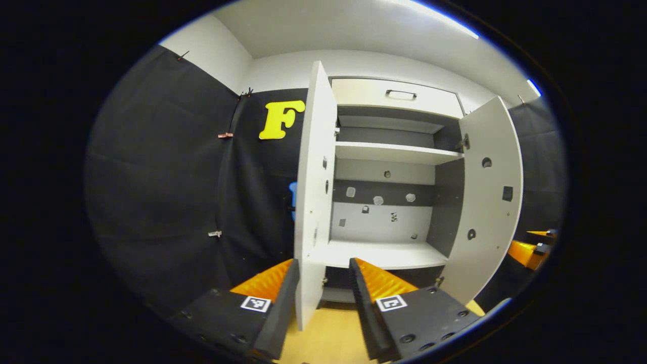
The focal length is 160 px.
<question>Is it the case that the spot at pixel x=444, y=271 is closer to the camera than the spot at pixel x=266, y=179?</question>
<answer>yep</answer>
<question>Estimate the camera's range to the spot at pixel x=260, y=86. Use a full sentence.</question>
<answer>The spot at pixel x=260, y=86 sits 1079 mm from the camera.</answer>
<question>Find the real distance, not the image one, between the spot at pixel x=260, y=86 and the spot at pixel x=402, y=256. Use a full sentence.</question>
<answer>distance from the spot at pixel x=260, y=86 to the spot at pixel x=402, y=256 is roughly 1643 mm</answer>
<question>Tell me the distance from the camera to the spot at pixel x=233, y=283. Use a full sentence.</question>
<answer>From where the picture was taken, the spot at pixel x=233, y=283 is about 838 mm away.</answer>
